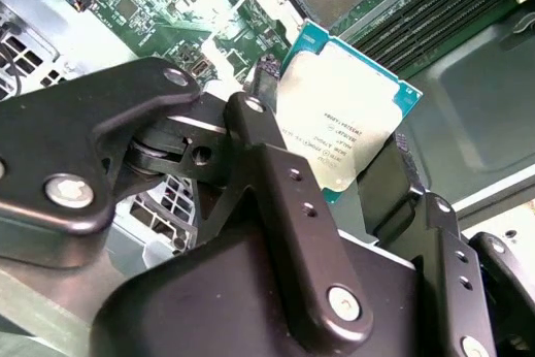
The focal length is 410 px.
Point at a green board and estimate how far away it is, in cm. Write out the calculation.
Pixel: (164, 25)
Edges: (121, 38), (285, 38)
Size in the image = 285 - 121 = 164 px
Physical size ≈ 11.7 cm
Depth = focal length · physical size / size in the image = 410 · 11.7 / 164 = 29.2 cm
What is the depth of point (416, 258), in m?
0.095
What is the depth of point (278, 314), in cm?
6.3
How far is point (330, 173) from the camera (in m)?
0.144
